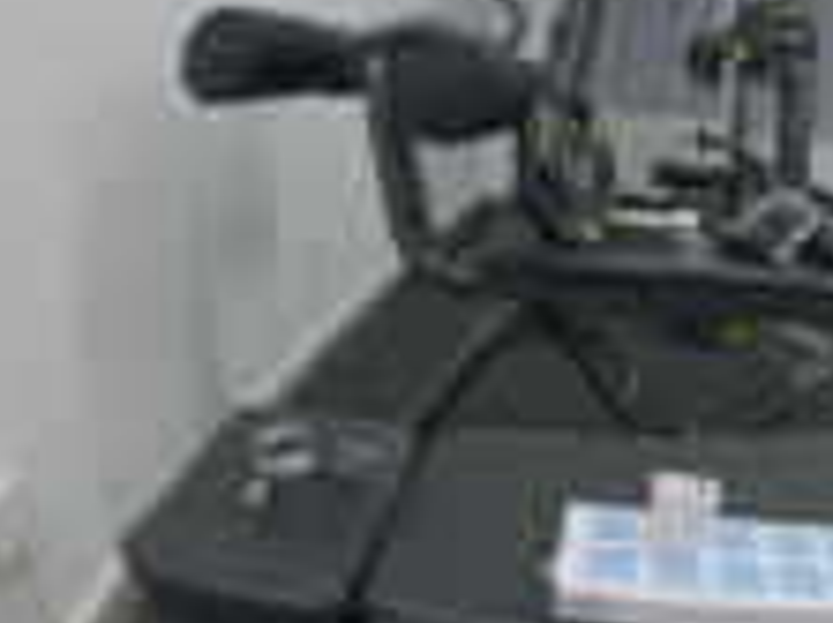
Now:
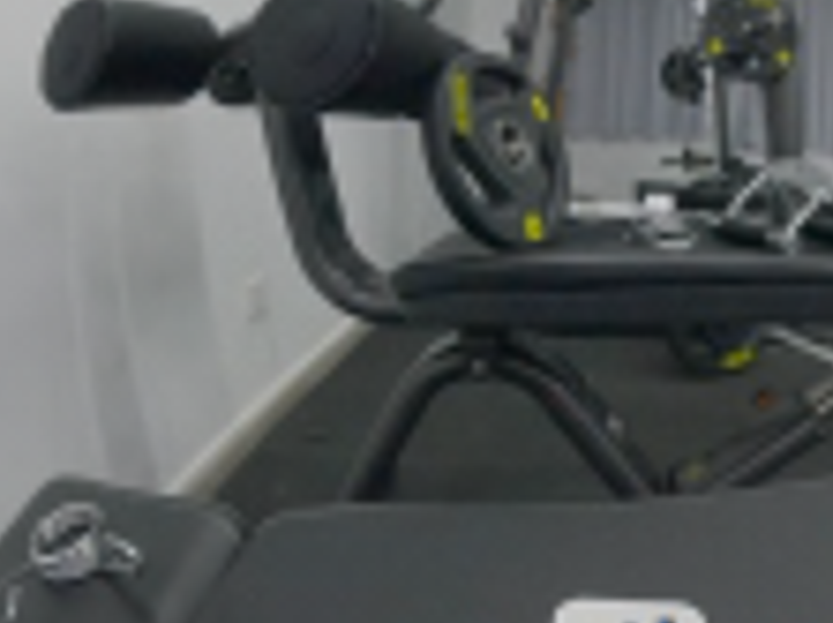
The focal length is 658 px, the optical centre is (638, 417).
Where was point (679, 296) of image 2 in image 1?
[697, 297]
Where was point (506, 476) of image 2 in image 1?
[529, 422]
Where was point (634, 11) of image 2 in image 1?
out of view
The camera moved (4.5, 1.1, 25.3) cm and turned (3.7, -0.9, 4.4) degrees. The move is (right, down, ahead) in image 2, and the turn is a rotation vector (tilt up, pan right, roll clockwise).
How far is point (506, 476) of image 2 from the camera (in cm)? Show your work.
Same point in image 1: (529, 422)
Lens distortion: small
Without the rotation = (529, 422) rotated by (-3.7, 0.9, -4.4) degrees = (542, 472)
Parallax in x = 542 − 506 = 36 px
Pixels from centre = 542 − 638 = -96 px
Depth = (focal length × move right − pixels from centre × move ahead) / parallax = (658 × 4.5 − (-96) × 25.3) / 36 = (2961 − (-2428.8)) / 36 = 5389.8 / 36 = 149.7 cm
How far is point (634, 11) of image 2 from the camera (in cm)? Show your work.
Same point in image 1: out of view, so can't triangulate
Estimated depth ≈ 372.0 cm
